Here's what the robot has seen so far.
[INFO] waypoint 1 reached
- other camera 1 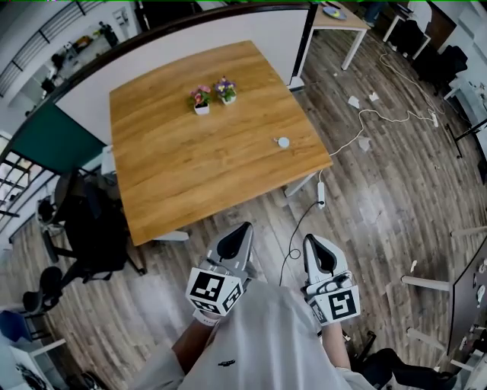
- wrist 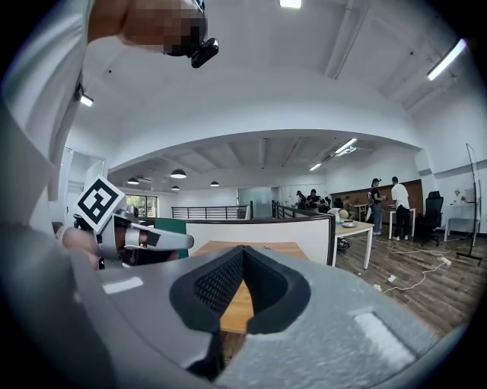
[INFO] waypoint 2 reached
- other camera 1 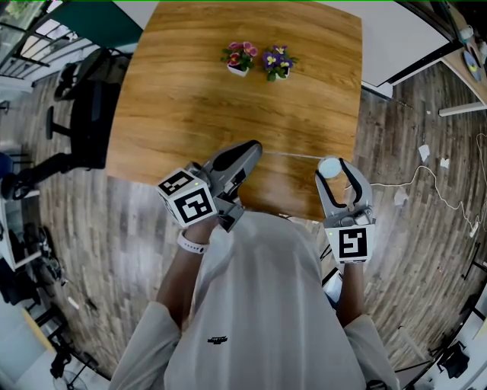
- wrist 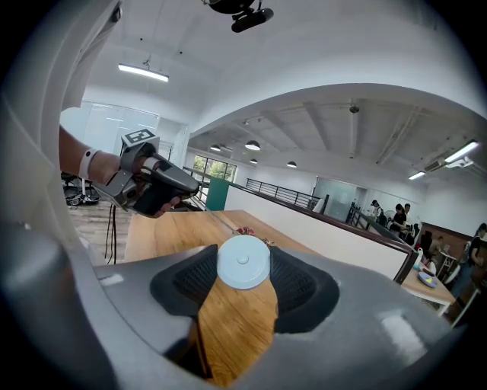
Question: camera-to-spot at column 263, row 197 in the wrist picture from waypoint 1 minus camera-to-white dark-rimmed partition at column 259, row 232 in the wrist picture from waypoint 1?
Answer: 5.23 metres

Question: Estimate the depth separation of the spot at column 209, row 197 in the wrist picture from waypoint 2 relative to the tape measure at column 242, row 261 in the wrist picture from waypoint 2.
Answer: 1.75 metres

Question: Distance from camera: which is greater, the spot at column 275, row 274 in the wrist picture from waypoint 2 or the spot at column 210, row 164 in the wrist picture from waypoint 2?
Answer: the spot at column 210, row 164 in the wrist picture from waypoint 2

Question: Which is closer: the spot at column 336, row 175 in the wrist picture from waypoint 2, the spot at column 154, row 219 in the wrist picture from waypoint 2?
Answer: the spot at column 154, row 219 in the wrist picture from waypoint 2

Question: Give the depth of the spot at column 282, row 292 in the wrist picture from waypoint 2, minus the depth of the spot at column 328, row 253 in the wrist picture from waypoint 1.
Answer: -1.00 metres

